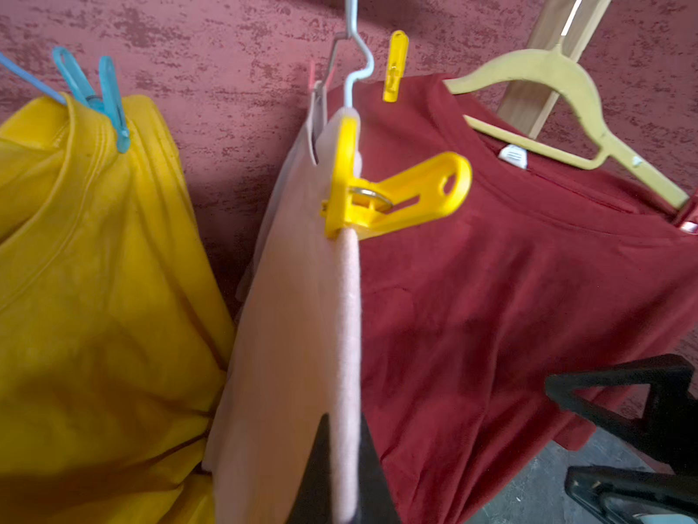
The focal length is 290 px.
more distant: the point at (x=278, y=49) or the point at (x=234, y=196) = The point at (x=234, y=196)
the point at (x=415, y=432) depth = 0.420m
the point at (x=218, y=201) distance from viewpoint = 0.356m
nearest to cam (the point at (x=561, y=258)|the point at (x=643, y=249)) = The point at (x=643, y=249)
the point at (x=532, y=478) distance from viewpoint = 0.481m
